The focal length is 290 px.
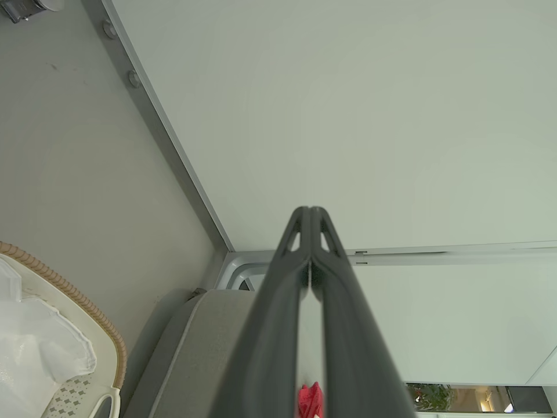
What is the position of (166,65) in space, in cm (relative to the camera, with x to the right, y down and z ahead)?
(-22.3, -28.7, 56.9)

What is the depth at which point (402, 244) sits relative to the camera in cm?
77.5

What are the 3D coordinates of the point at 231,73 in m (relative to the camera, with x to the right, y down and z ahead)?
(-0.091, -0.267, 0.553)

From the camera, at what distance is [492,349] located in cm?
106.2

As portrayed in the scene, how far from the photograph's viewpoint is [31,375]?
0.398 m

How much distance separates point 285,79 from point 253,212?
14.80 inches

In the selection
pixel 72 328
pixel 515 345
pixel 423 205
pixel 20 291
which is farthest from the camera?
pixel 515 345

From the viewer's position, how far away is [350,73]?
508 millimetres

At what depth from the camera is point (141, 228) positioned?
0.673 m

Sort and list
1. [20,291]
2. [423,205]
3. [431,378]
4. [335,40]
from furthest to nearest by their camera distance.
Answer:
[431,378] > [423,205] > [335,40] > [20,291]

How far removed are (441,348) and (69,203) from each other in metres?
1.328

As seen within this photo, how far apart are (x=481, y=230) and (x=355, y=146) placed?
0.419 metres

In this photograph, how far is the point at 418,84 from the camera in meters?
0.494

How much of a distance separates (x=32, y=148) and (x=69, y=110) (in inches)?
3.94

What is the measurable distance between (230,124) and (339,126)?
23.8 centimetres

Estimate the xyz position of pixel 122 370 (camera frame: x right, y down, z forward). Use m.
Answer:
(-0.220, 0.229, 0.418)

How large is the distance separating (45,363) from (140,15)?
587 mm

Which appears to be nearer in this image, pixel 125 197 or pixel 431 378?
pixel 125 197

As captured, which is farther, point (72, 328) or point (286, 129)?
point (286, 129)

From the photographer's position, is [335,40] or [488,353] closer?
[335,40]

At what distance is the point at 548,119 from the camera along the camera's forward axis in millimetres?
481

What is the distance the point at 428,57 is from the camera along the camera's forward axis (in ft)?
1.510

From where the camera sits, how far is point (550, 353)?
101.4cm
